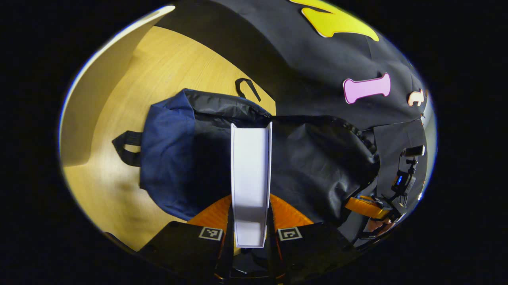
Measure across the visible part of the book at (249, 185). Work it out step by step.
Real size ~ 3.7 cm
Edge pixels: (231, 185), (270, 185)
Size in pixels = 270 - 231 = 39 px
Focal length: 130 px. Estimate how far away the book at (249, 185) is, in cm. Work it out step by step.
Depth = focal length * real size / size in pixels = 130 * 3.7 / 39 = 12.3 cm
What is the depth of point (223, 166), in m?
0.249
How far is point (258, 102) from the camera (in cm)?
51.2
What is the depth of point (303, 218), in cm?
8.3
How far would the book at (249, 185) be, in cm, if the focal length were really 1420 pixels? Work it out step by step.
Depth = focal length * real size / size in pixels = 1420 * 3.7 / 39 = 134.7 cm
